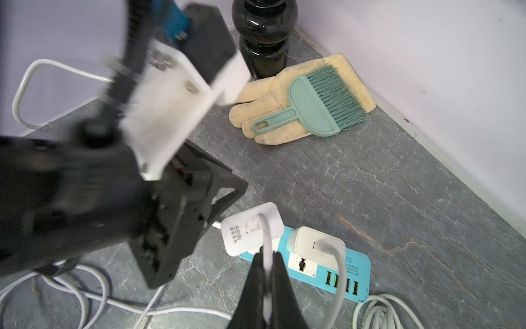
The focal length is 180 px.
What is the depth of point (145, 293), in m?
0.226
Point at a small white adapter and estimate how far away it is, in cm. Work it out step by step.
Position in the image: (242, 230)
Edges: (223, 239), (281, 218)
Size in the image = √((281 − 223)² + (239 − 218)²) = 62 px
Real size ≈ 4.5 cm
Distance from the camera = focal length × real size ÷ size in the image = 180 × 4.5 ÷ 62 = 13.1 cm
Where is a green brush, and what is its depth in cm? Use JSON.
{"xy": [326, 107], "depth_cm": 30.8}
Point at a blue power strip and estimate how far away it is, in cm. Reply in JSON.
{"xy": [324, 280], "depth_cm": 20.9}
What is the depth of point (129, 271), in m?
0.235
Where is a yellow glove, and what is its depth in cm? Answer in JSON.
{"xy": [263, 97], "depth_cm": 32.2}
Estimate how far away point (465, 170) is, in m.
0.295
